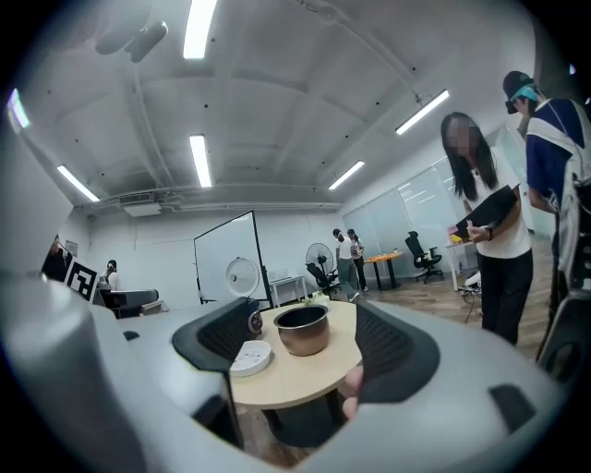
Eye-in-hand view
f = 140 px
### What depth would a depth sensor at the camera report for the point at (412,206)?
[a] 9.1 feet [b] 5.6 feet
a

### Guess how far the point at (282,108) is from the lens.
[a] 14.2 feet [b] 6.6 feet
b

### Checking: how far is the point at (345,222) from my camera right now?
[a] 37.1 feet [b] 15.6 feet [c] 24.1 feet [d] 10.1 feet
b

### Next: the point at (203,126) or the point at (356,146), which is closer to the camera?
[a] the point at (203,126) [b] the point at (356,146)
a

### If I'm looking through this camera, how far away is the point at (419,152)?
[a] 7.8 feet [b] 12.1 feet
a

### Along the viewing direction, how far away is the point at (244,131)?
[a] 4.1 feet [b] 7.4 feet [c] 24.1 feet [d] 13.4 feet
b

